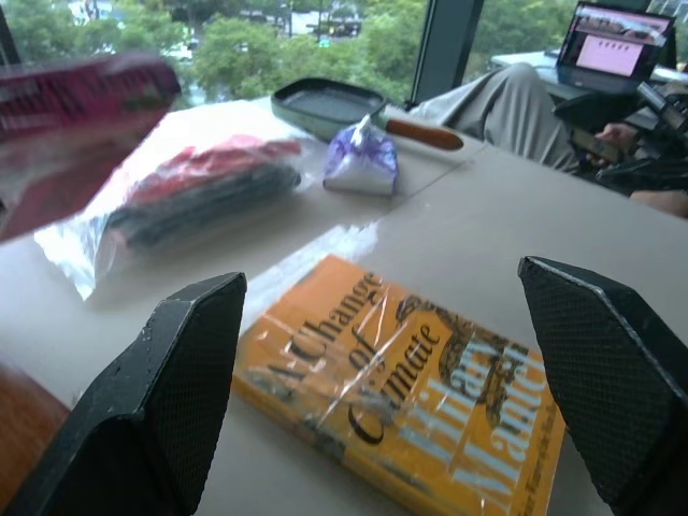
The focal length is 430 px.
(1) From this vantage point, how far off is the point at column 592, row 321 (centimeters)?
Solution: Approximately 7.4 cm.
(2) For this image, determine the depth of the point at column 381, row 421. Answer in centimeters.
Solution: Approximately 24.6 cm.
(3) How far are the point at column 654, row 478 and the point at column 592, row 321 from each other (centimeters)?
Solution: Approximately 2.5 cm.
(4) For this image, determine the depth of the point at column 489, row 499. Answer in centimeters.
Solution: Approximately 21.5 cm.
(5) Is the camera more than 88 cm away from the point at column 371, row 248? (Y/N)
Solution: N.
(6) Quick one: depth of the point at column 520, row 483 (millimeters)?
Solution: Approximately 223 mm.
